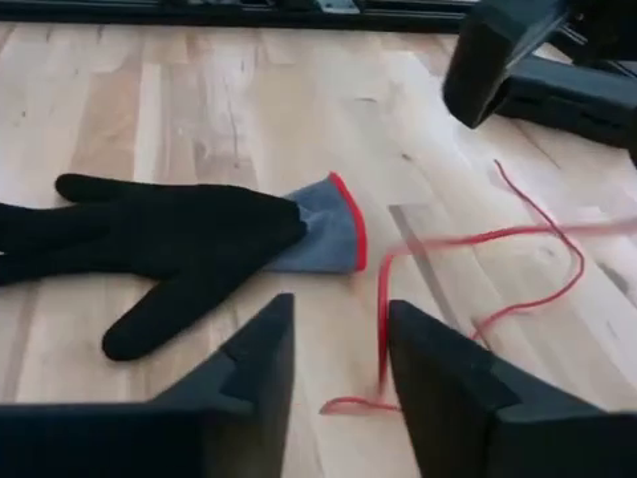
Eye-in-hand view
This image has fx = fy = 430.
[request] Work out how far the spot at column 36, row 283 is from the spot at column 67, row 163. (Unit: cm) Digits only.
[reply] 10.9
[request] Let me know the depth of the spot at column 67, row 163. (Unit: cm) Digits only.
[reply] 30.0
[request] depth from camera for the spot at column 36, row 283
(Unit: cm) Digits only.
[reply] 22.9
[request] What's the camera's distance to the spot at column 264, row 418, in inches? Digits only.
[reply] 2.4
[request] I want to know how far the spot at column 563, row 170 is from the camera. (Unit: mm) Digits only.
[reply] 380
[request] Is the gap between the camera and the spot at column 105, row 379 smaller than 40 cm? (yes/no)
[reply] Yes.
